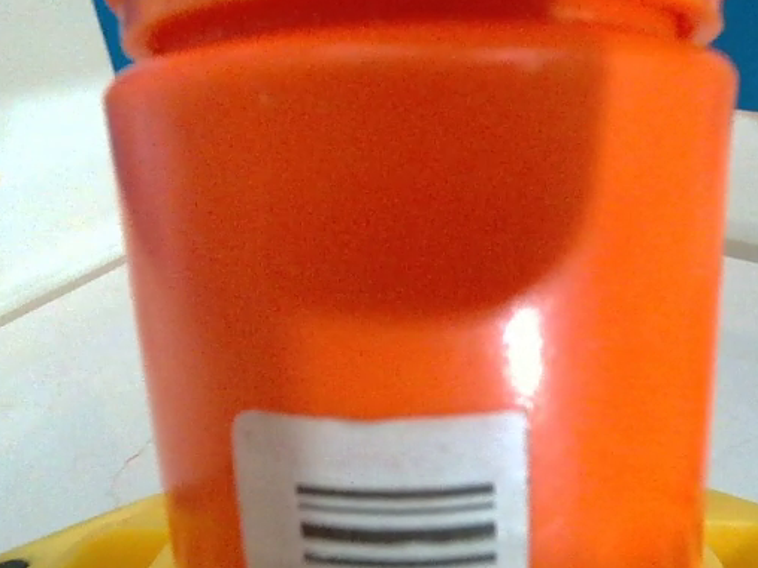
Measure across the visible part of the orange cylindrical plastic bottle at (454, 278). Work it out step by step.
Physical size ≈ 5.3 cm
Edge pixels: (130, 278), (719, 278)
Apparent size = 719 − 130 = 589 px
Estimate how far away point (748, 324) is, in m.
0.478
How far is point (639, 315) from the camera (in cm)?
4.8
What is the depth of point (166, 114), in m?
0.045
